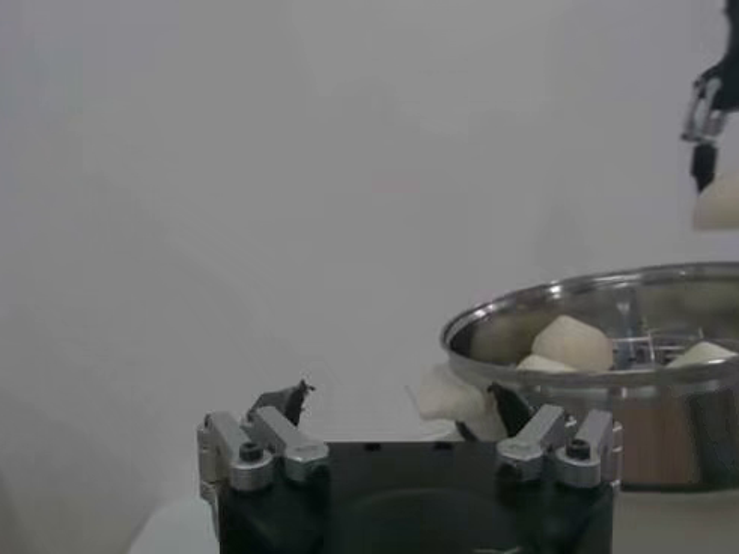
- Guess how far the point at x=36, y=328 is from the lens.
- Its depth is about 654 mm.
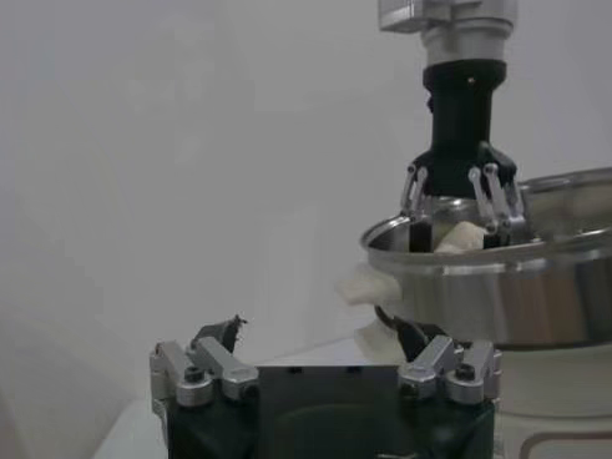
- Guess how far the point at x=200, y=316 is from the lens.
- Its depth is about 688 mm.
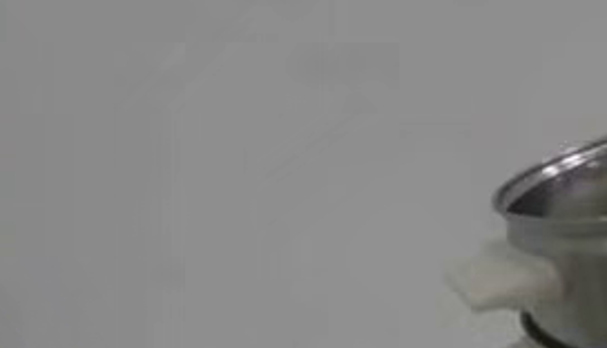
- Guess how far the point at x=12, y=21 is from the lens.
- Its depth is about 682 mm.
